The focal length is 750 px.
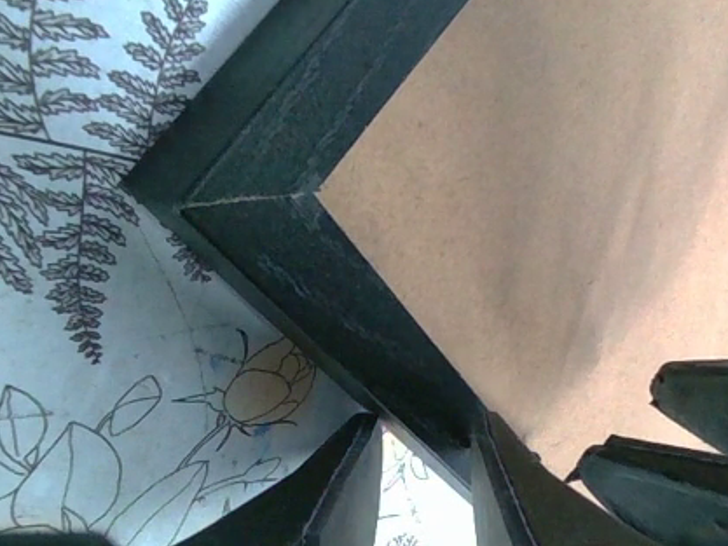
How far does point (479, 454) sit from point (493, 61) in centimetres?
6.8

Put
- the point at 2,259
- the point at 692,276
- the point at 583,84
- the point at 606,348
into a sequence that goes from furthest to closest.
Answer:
the point at 692,276 → the point at 606,348 → the point at 583,84 → the point at 2,259

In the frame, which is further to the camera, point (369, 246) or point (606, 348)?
point (606, 348)

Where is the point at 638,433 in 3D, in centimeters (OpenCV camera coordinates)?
(8.3, 4.9, 21.8)

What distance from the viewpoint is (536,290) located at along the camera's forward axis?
0.159 meters

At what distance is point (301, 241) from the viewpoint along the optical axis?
0.112 meters

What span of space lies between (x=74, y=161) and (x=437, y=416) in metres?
0.082

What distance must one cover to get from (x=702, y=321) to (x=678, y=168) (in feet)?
0.217

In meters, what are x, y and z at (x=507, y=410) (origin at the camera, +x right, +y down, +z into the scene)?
(0.032, 0.031, 0.164)

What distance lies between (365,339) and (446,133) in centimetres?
3.7

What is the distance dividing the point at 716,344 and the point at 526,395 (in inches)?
4.39

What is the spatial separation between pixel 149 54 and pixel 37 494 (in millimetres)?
62

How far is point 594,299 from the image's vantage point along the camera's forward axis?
17.7 centimetres

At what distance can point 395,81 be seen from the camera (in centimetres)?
11.6

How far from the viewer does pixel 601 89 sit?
15.3cm

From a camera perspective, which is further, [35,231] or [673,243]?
[673,243]

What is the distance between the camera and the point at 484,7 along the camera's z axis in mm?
125

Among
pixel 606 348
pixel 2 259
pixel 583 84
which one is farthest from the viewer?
pixel 606 348

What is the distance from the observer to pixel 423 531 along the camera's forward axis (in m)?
0.176

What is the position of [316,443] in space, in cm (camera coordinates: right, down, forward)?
(-0.9, 3.2, 14.2)

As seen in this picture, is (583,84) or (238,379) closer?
(238,379)

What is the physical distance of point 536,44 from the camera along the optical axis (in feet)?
0.446

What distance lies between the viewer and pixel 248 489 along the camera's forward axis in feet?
0.439
